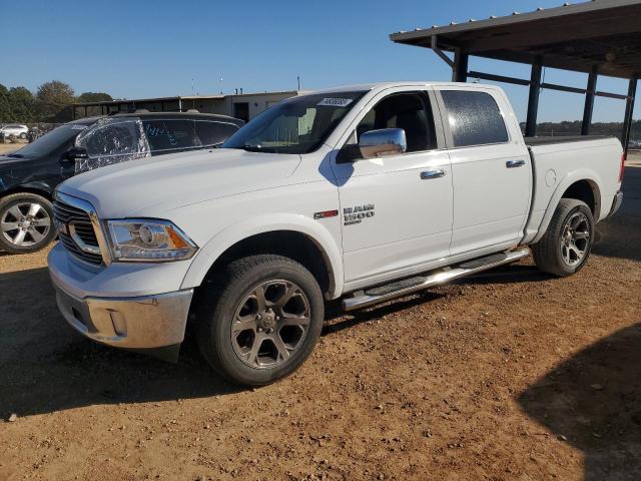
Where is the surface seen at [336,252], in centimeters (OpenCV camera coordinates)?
(11, 8, 351)

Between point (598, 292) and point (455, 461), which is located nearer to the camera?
point (455, 461)

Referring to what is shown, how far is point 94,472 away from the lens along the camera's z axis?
2574mm

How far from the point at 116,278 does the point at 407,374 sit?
197 cm

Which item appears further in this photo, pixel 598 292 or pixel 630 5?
pixel 630 5

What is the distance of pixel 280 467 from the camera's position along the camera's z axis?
2576mm

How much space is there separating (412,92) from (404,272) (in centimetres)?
147

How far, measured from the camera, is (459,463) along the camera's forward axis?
2.57m

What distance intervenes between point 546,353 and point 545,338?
11.3 inches

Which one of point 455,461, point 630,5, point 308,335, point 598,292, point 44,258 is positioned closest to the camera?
point 455,461

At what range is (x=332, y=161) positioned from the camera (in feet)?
11.6

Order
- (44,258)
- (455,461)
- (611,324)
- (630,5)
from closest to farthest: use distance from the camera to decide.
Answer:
(455,461), (611,324), (44,258), (630,5)

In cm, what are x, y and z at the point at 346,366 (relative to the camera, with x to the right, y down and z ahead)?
(18, 89, 363)

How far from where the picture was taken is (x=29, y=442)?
2.81 meters

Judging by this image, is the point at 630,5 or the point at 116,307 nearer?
the point at 116,307

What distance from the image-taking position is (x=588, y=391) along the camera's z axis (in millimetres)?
3203

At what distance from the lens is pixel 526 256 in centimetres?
508

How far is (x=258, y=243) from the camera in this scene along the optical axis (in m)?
3.42

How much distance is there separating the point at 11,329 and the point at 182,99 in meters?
31.1

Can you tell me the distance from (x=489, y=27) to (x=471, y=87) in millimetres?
6509

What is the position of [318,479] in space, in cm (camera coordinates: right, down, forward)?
(-1, 115, 247)

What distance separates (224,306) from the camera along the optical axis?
9.96 feet

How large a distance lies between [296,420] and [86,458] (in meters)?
1.13
